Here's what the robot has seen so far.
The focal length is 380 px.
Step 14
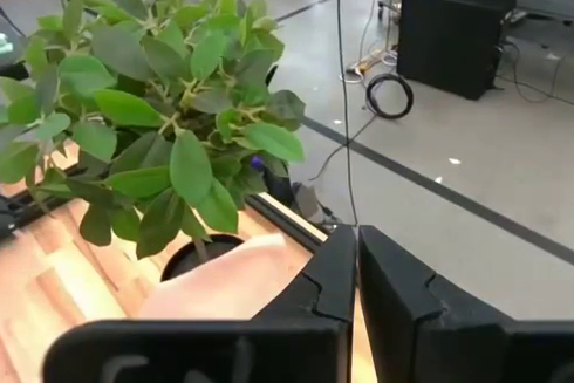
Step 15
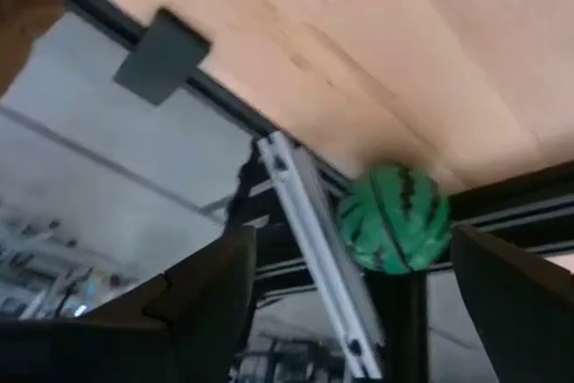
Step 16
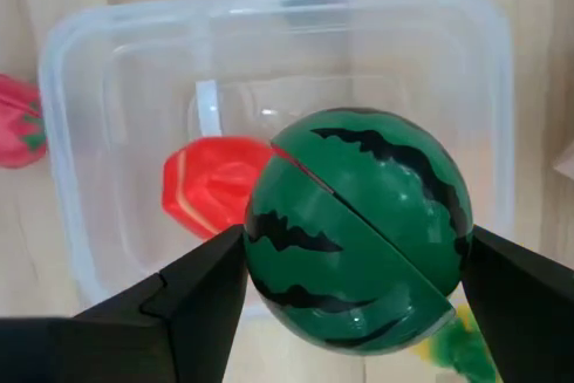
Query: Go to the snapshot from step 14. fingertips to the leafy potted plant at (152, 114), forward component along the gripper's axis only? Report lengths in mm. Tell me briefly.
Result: 141 millimeters or so.
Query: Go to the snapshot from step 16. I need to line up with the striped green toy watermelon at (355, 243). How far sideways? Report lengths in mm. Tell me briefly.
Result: About 4 millimeters left.
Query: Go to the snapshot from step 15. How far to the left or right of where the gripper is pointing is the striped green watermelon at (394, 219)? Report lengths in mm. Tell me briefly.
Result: Should be 25 millimeters right.
